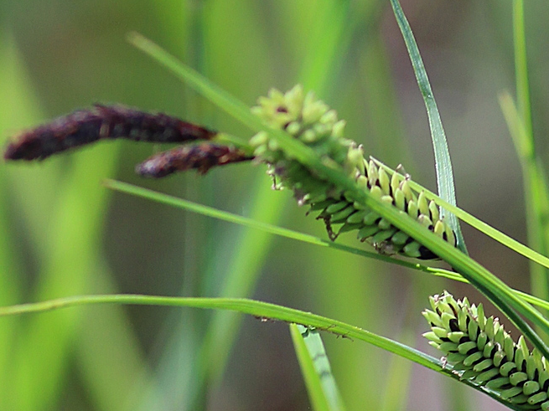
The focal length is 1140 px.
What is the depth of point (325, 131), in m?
0.091
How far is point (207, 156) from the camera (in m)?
0.093
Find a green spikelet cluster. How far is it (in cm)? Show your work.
Pixel: (354, 162)
Endpoints: (258, 104), (435, 254)
Size in pixels = sqrt((435 - 258)**2 + (254 - 104)**2) = 232 px
Real size ~ 1.9 cm
Distance = focal length * real size / size in pixels = 1140 * 1.9 / 232 = 9.3 cm
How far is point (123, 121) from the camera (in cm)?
8.9
